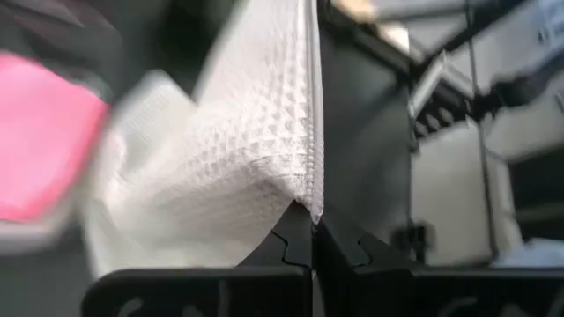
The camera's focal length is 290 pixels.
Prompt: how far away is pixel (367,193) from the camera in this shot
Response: 54.6 cm from the camera.

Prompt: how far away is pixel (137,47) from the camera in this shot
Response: 44.0 cm from the camera.

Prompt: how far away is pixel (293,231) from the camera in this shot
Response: 7.5 cm from the camera.

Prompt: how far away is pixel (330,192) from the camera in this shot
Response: 50.9 cm from the camera.

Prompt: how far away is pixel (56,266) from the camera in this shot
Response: 30.9 cm from the camera.

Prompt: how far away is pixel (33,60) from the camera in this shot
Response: 36.9 cm from the camera.

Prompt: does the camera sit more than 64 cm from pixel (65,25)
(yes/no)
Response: no

